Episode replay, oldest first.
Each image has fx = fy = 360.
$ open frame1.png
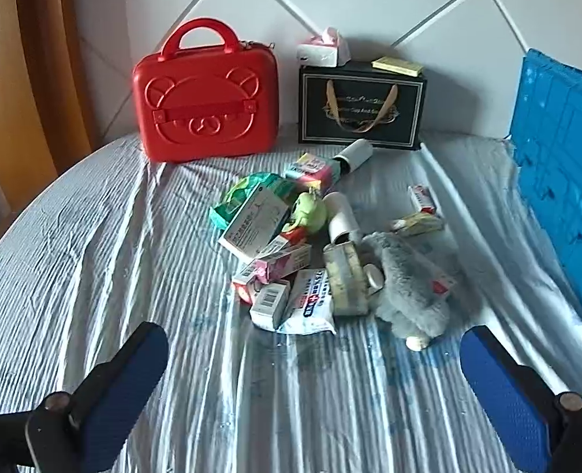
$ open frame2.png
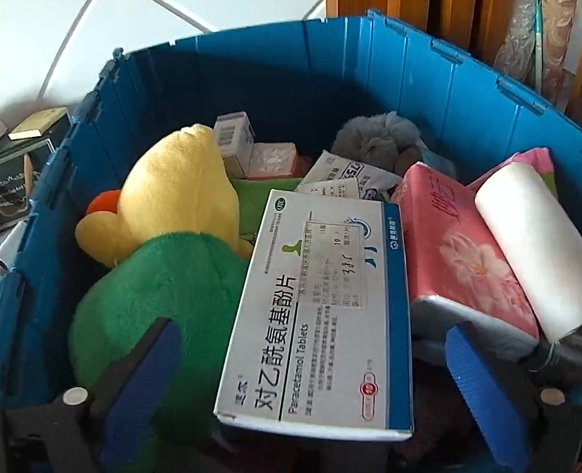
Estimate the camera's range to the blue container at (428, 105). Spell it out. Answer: Thirty-nine centimetres
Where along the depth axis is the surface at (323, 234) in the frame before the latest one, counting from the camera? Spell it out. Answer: Fifty-seven centimetres
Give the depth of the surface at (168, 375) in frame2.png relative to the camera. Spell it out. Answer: Ten centimetres
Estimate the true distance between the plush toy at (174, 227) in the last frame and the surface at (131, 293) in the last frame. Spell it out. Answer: Five centimetres
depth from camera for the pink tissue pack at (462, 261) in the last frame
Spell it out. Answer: Seventeen centimetres
